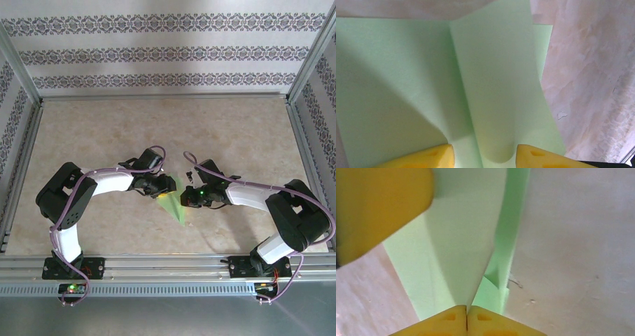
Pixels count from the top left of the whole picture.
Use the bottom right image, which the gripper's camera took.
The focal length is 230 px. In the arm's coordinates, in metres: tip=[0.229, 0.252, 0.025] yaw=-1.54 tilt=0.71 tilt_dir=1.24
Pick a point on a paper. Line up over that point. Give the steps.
Paper: pixel (458, 200)
Where the gripper would land: (485, 303)
Error right in the image ~ -0.014 m
Error up in the image ~ 0.045 m
Image right, in the arm's axes = (cos(yaw), sin(yaw)) = (cos(-1.54), sin(-1.54)) = (0.031, -1.000)
Image up, in the arm's axes = (-sin(yaw), cos(yaw)) = (1.000, 0.031)
Move = error right * image right + error up * image up = -0.014 * (0.031, -1.000) + 0.045 * (1.000, 0.031) = (0.045, 0.015) m
New position = tip + move = (0.229, 0.252) + (0.045, 0.015) = (0.274, 0.267) m
Distance to move = sqrt(0.045**2 + 0.015**2) = 0.047 m
Lined up already (within 0.02 m)? 0.047 >= 0.02, so no
